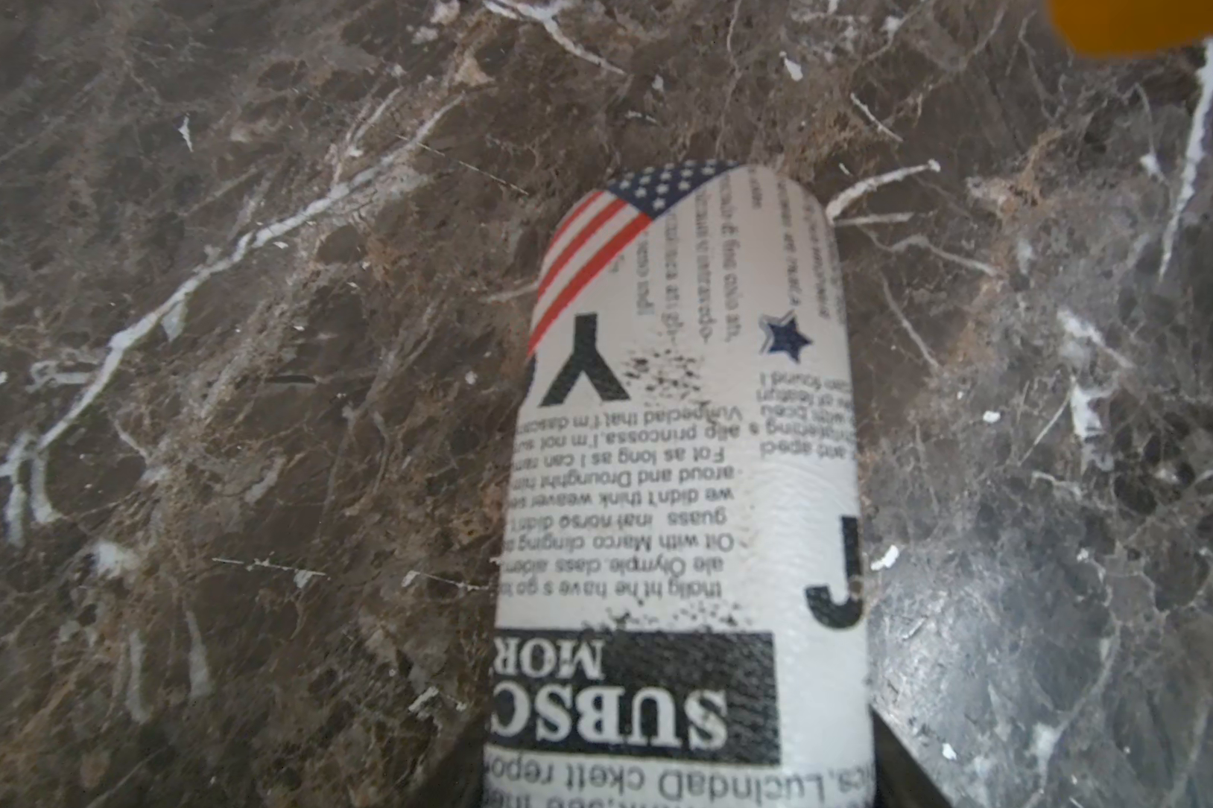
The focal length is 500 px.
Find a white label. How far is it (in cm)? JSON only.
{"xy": [682, 746], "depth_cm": 6.7}
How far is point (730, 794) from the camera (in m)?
0.065
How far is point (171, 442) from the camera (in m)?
0.159
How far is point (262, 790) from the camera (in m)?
0.133
